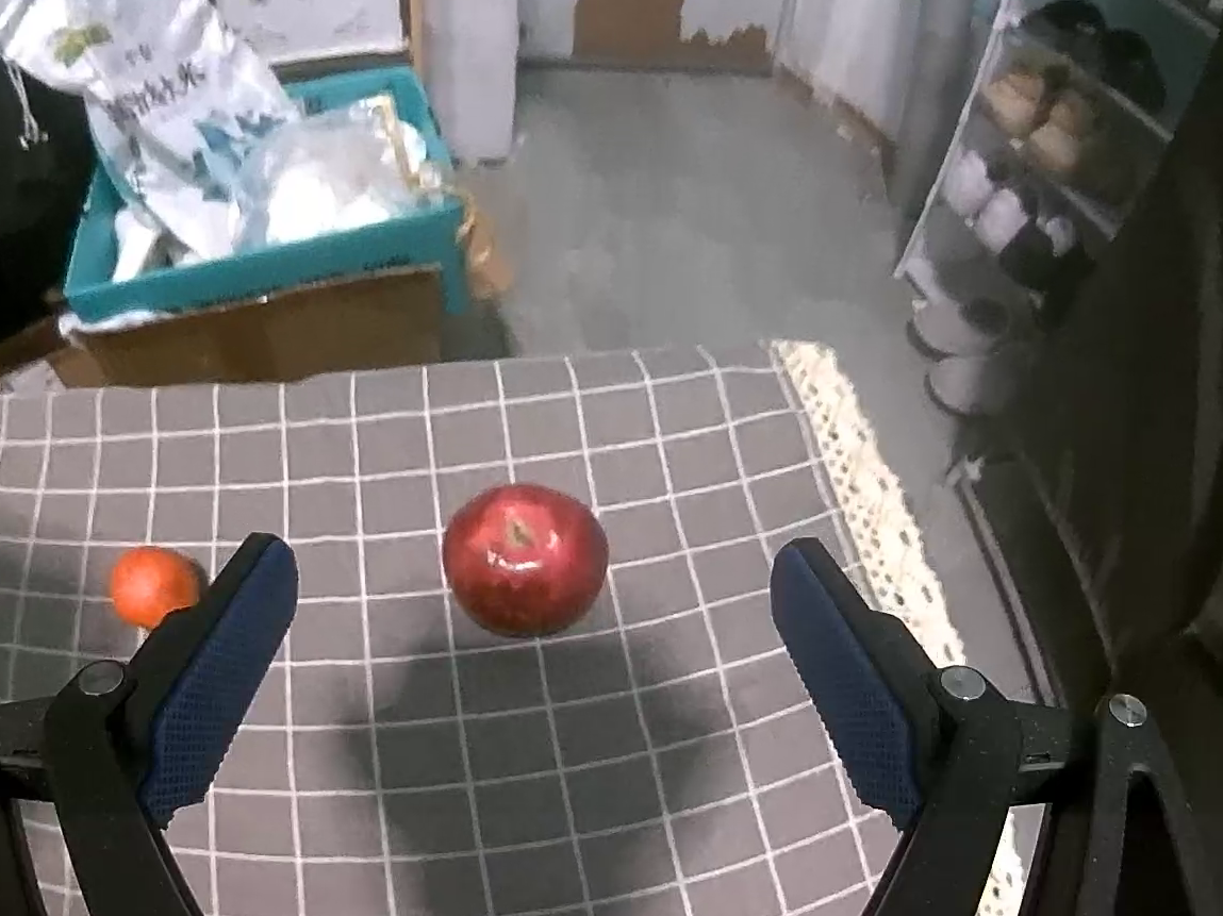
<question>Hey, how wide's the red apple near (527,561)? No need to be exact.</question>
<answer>Roughly 7 cm.</answer>
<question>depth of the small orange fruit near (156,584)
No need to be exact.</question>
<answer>The small orange fruit near (156,584) sits about 25 cm away.</answer>
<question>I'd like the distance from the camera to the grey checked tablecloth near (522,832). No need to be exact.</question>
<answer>It's about 23 cm away.</answer>
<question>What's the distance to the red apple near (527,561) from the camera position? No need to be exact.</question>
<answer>That's 26 cm.</answer>
